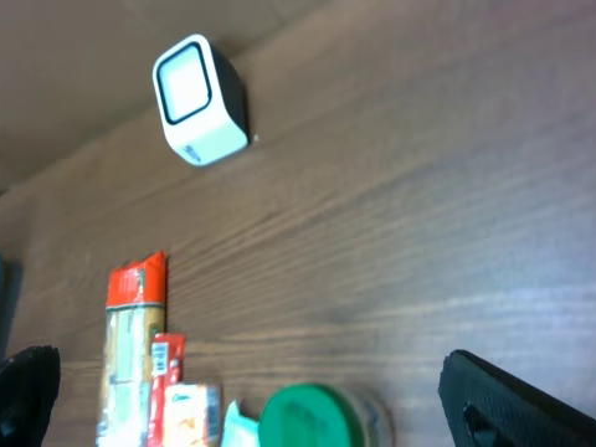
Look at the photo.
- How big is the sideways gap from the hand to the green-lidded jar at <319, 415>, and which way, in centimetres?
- Right 4 cm.
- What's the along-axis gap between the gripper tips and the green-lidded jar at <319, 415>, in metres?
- 0.10 m.
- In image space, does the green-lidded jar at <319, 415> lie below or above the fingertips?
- Below.
